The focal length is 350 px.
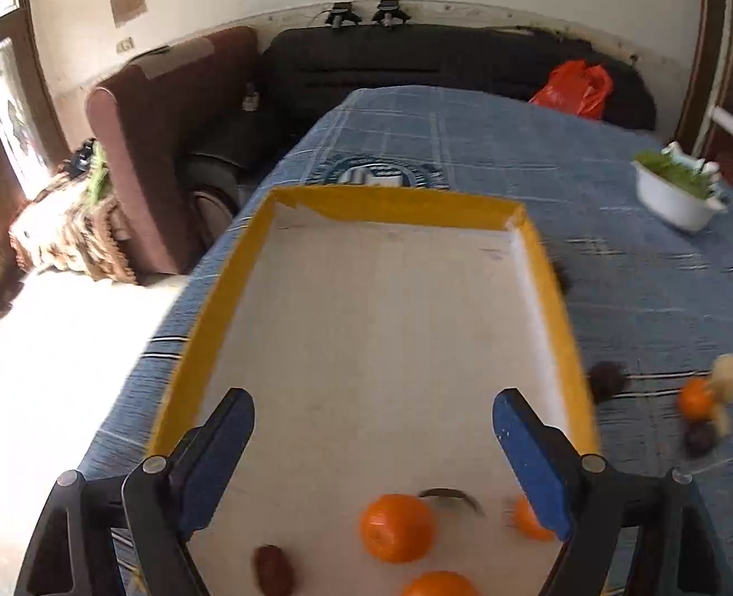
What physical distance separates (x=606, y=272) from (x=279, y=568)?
1.148 ft

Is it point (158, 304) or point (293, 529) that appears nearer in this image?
point (293, 529)

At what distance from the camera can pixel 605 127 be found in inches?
20.55

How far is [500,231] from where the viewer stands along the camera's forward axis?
297 millimetres

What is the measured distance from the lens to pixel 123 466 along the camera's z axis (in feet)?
0.537

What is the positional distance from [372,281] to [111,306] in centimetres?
160.0

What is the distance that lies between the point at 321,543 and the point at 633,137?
0.838 m

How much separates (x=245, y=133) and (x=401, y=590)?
140.2 centimetres

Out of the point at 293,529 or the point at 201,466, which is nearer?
the point at 201,466

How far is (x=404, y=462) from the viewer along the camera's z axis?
180 mm

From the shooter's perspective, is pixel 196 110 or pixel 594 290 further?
pixel 196 110

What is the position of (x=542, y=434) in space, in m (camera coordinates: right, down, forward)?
(0.047, 0.037, 0.078)

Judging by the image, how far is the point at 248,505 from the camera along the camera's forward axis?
0.161 m

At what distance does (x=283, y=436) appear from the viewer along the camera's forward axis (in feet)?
0.627

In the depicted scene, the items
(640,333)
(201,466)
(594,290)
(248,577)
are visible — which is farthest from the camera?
(594,290)

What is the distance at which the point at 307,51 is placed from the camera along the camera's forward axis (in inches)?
48.20

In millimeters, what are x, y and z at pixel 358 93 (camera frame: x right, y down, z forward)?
(-19, -408, 601)

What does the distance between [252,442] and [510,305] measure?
0.211m

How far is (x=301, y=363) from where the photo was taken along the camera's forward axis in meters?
0.225

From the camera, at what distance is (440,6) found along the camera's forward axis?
1.138 metres

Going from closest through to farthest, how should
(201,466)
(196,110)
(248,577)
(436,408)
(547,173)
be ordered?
1. (201,466)
2. (248,577)
3. (436,408)
4. (547,173)
5. (196,110)

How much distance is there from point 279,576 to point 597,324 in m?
0.286

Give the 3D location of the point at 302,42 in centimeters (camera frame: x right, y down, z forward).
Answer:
(-29.3, -114.2, 121.5)
